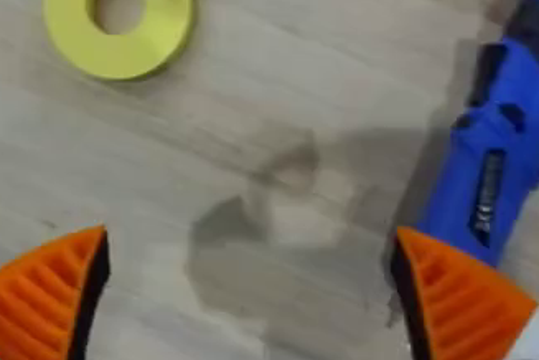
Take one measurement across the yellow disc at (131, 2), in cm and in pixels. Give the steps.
Actual size ≈ 8.9 cm
Edges: (45, 2), (193, 2)
Size in pixels = 193 - 45 = 148 px
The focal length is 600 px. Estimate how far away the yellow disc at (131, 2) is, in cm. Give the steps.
Depth = focal length × actual size / size in pixels = 600 × 8.9 / 148 = 36.1 cm
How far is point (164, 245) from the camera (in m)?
0.377
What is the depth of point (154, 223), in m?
0.377
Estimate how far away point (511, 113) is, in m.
0.313
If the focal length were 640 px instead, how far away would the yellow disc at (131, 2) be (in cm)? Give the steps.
Depth = focal length × actual size / size in pixels = 640 × 8.9 / 148 = 38.5 cm
